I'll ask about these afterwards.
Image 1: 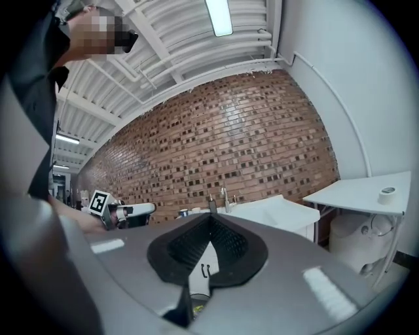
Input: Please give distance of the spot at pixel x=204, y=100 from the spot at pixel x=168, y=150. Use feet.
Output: 2.6 ft
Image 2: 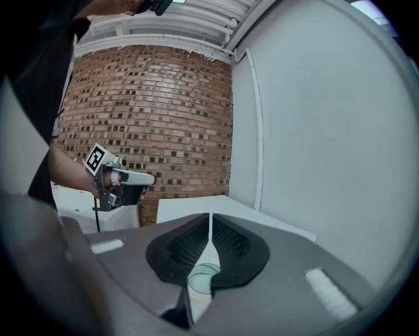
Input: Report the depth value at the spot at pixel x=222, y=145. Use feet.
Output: 3.2 ft
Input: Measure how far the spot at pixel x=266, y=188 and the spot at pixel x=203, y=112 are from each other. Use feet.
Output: 2.8 ft
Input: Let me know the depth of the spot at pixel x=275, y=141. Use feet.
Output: 1.8 ft
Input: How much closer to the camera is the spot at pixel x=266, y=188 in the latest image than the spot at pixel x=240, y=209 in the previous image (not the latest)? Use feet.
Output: 0.7 ft
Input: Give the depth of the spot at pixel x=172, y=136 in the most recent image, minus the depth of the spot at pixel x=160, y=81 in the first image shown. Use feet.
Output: -1.8 ft
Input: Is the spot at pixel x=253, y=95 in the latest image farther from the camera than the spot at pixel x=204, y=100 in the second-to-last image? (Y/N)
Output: N
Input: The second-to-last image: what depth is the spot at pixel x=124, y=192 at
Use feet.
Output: 4.2 ft
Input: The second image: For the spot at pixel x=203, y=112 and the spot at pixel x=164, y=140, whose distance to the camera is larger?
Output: the spot at pixel x=203, y=112
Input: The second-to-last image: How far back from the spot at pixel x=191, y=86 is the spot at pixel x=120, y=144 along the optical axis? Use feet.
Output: 0.8 ft
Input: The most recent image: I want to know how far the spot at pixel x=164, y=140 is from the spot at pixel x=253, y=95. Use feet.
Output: 2.8 ft
